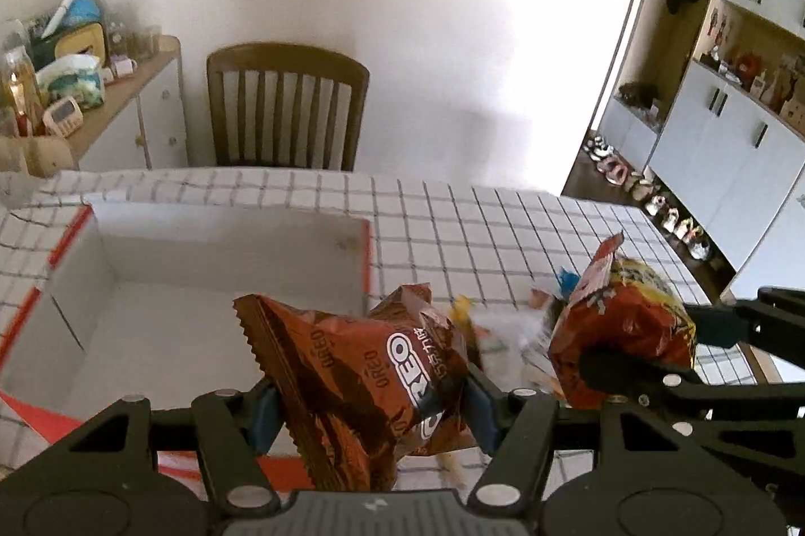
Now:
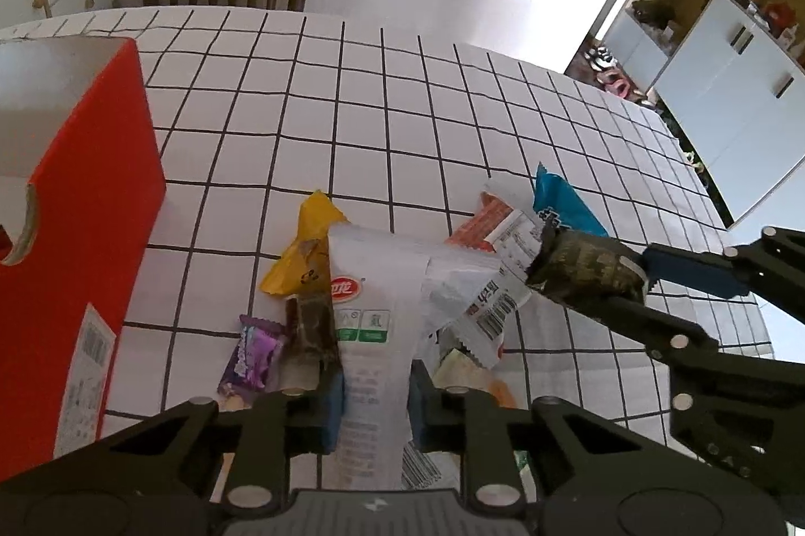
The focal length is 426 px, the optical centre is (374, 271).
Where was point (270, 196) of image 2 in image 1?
hidden
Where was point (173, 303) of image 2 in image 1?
hidden
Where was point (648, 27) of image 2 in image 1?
[636, 109]
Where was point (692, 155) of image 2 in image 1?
[690, 221]
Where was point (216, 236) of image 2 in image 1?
hidden
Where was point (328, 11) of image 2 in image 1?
[371, 151]
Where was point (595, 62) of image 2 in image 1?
[594, 153]
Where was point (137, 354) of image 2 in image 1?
hidden
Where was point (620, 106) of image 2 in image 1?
[610, 212]
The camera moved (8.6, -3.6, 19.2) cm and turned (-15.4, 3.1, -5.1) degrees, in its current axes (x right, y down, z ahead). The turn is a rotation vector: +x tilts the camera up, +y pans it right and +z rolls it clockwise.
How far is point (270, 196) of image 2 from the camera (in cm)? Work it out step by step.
In image 1: hidden, so can't triangulate
Depth ~ 23.7 cm
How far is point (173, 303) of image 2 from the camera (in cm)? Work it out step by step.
In image 1: hidden, so can't triangulate
Depth ~ 19.3 cm
